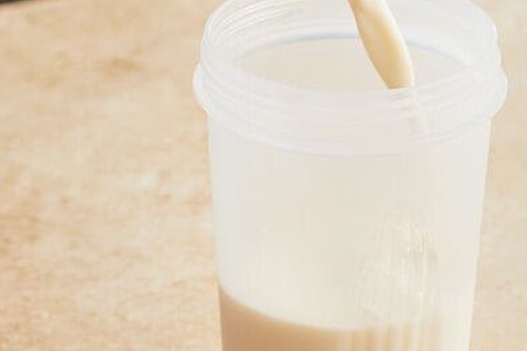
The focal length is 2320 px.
So how far away from us is the cup rim in this picture, in cm? Number only. 72.4
So which is further, the spot at [159, 96] or the spot at [351, 100]? spot at [159, 96]
what is distance of the spot at [447, 60] to the camera
Report lengths in cm. Number only. 78.8
Give an estimate of the distance between the cup rim @ [348, 107] and the spot at [159, 96]. Report lengths in cm. Number only. 25.5
What's the camera's distance to the spot at [382, 134], in cm? Number only. 72.8
Measure how far the spot at [382, 134] and the spot at [351, 100] are from each other. Report lengths in cm. Number only. 1.6
